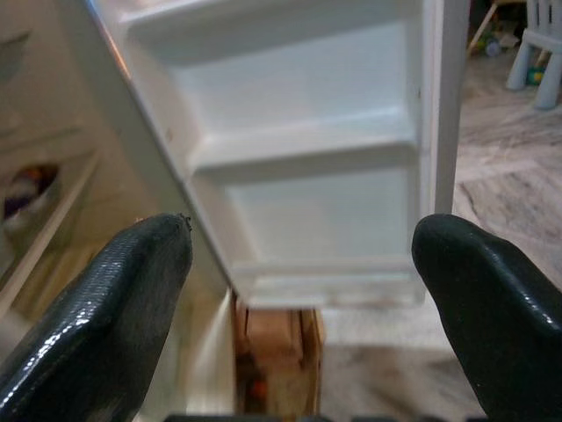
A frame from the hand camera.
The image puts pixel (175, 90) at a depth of 50.5 centimeters.
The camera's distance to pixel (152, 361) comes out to 7.9 centimeters.
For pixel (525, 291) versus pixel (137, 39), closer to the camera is pixel (525, 291).
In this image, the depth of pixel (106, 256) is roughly 7.0 centimeters.
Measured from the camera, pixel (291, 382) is 85.5 centimeters away.
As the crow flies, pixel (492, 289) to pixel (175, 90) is 51.2 centimeters.
